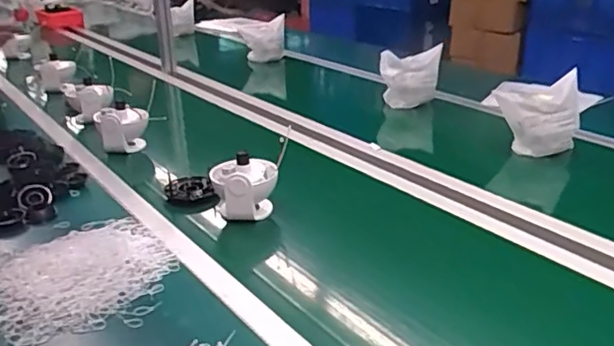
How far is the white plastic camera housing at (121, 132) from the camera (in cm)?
132.9
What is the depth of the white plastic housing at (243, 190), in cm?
102.5
